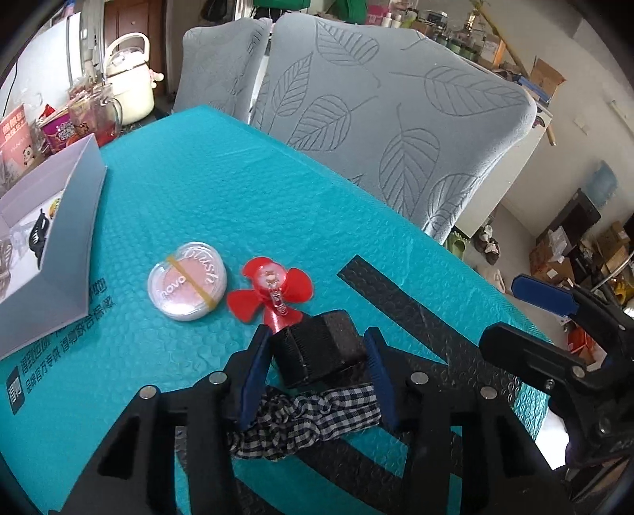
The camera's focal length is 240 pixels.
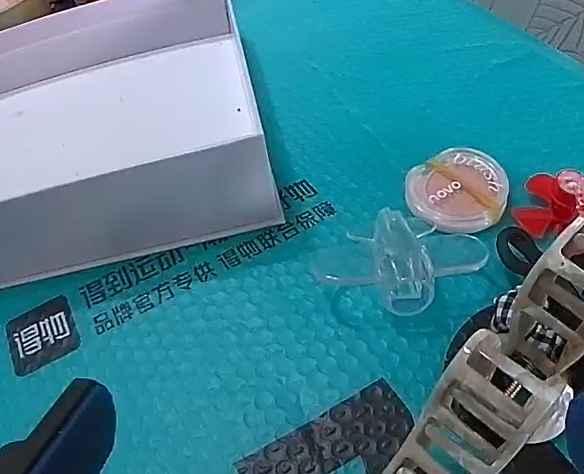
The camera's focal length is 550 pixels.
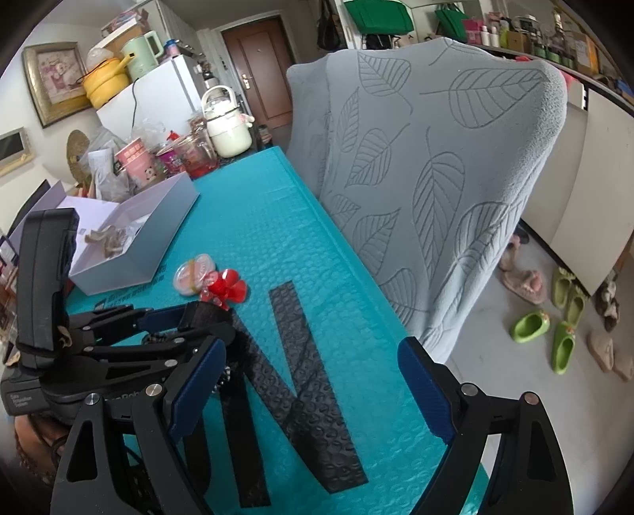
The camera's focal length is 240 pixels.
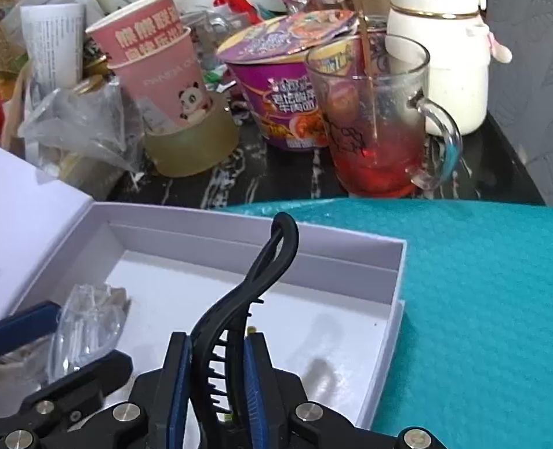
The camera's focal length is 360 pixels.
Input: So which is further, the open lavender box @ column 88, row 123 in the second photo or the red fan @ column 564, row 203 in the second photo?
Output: I think the open lavender box.
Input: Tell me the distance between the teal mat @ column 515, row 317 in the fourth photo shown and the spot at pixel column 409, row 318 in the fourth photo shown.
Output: ~6.7 cm
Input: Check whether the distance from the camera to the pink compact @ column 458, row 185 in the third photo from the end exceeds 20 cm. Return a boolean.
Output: true
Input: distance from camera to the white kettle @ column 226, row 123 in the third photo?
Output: 48.4 cm, roughly.
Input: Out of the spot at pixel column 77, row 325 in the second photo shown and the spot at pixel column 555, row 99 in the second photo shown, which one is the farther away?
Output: The spot at pixel column 555, row 99 in the second photo shown, it's more distant.
